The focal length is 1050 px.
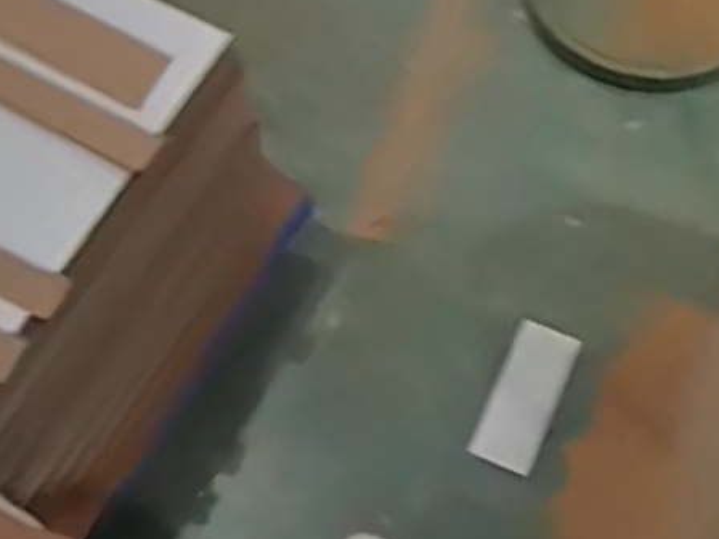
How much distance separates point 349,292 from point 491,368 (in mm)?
239

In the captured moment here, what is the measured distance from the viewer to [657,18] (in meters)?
1.696

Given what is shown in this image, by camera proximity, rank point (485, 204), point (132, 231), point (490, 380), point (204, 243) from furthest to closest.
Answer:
point (485, 204) → point (490, 380) → point (204, 243) → point (132, 231)

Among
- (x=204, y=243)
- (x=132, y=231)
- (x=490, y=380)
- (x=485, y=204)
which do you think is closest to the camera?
(x=132, y=231)

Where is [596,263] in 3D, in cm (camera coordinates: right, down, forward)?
(35.1, -0.8, 154.8)

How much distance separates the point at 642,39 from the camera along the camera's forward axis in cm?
171.7

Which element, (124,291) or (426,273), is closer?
(124,291)

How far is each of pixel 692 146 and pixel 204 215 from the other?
80.8 cm

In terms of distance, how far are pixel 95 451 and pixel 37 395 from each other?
0.485ft

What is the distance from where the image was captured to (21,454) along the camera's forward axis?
43.43 inches

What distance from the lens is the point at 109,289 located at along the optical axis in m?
1.145

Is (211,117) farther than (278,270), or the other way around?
(278,270)

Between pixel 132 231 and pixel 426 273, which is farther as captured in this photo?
pixel 426 273

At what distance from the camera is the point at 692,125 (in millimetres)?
1650

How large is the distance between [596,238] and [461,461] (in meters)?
0.410

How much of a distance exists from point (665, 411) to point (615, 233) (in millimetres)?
395

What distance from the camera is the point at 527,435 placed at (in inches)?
55.61

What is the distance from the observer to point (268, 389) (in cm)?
148.3

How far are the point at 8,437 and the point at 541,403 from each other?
0.701 meters

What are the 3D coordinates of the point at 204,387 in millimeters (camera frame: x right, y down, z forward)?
(-208, 159, 1426)

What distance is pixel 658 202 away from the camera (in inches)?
62.26

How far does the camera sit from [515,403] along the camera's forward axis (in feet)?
4.727

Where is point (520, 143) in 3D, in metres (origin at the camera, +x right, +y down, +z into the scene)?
(0.257, -0.201, 1.669)
